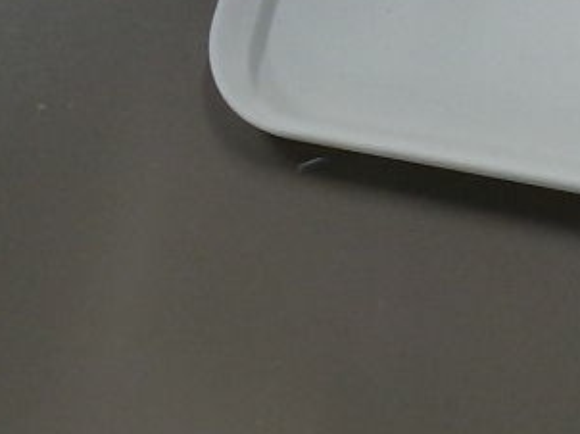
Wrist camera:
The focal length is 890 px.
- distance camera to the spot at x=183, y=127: 12.4 in.
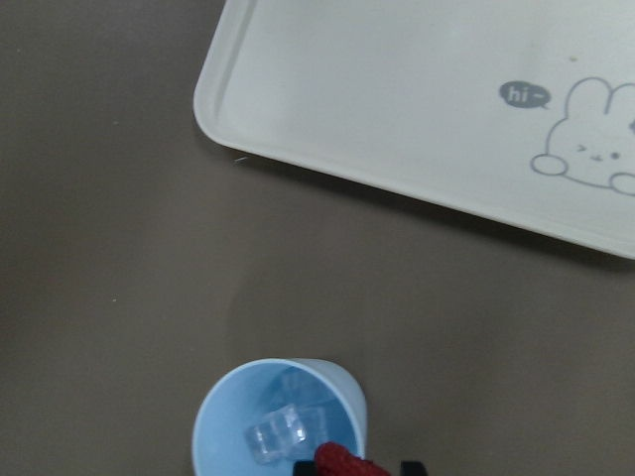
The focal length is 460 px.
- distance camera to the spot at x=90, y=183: 13.2 in.
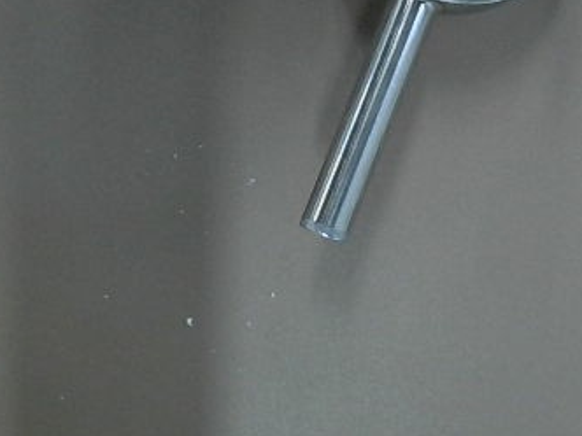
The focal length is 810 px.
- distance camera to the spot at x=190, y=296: 14.1 in.
